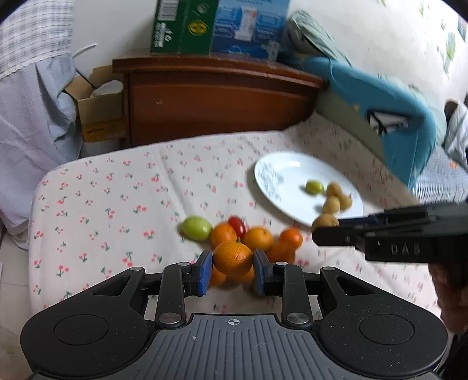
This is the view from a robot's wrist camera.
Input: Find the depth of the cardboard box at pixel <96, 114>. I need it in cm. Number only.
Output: 45.1
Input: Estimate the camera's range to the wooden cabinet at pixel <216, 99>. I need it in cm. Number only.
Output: 42.8
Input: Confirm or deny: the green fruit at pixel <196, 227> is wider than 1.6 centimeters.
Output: Yes.
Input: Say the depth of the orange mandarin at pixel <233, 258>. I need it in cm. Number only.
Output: 14.1
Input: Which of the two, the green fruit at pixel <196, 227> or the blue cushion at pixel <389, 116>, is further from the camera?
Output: blue cushion
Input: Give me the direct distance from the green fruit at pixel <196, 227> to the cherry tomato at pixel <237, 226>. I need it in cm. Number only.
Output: 5.1
